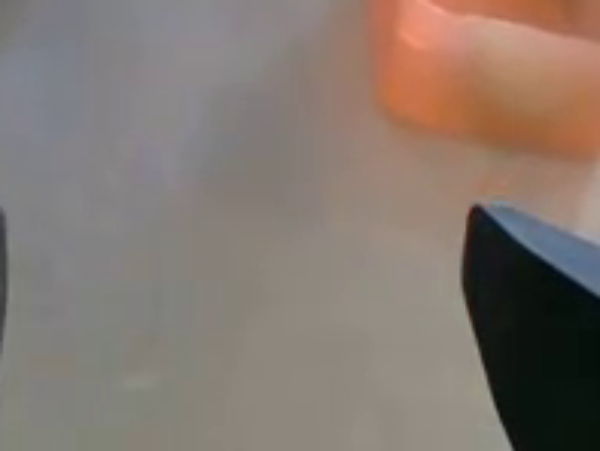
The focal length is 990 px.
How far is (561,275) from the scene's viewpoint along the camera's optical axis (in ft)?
0.297

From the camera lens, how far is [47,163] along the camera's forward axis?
387mm

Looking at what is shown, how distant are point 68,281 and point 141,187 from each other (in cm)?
5.7

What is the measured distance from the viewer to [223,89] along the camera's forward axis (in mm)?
446

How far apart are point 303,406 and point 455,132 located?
17.5cm

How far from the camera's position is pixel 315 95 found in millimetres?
461

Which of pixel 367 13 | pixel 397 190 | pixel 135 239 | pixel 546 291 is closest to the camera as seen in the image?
pixel 546 291

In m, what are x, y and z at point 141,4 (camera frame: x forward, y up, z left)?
(0.475, 0.109, 0.078)

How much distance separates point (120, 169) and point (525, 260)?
1.031ft

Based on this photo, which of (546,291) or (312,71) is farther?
(312,71)

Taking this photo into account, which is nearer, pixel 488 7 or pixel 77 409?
pixel 77 409

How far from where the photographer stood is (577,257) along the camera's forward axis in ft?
0.311

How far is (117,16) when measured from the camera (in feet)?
1.522

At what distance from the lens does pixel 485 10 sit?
54.0 centimetres

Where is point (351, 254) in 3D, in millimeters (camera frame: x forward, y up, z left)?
(398, -10, -19)

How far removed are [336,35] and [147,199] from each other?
0.530 feet

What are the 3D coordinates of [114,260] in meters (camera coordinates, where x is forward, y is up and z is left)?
(0.363, -0.013, 0.069)

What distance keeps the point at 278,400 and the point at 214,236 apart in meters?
0.073

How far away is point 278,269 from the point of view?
0.381 metres

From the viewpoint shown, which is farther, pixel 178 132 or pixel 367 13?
pixel 367 13

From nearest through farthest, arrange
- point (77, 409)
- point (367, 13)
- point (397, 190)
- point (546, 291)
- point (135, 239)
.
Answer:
point (546, 291)
point (77, 409)
point (135, 239)
point (397, 190)
point (367, 13)

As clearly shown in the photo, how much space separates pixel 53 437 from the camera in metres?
0.310

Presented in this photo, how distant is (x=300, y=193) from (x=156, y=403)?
4.73 inches
